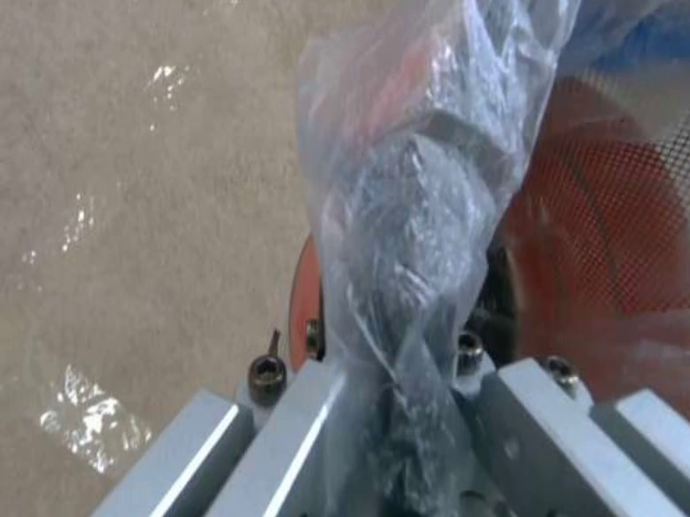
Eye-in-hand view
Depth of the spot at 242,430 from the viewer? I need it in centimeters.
Approximately 8.6 cm
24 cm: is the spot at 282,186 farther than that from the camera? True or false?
True
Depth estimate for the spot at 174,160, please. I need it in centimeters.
Approximately 47.1 cm
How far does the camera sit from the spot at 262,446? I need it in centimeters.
Approximately 7.6 cm
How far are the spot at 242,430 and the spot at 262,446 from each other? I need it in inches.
Approximately 0.5 in
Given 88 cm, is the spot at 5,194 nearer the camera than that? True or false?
True
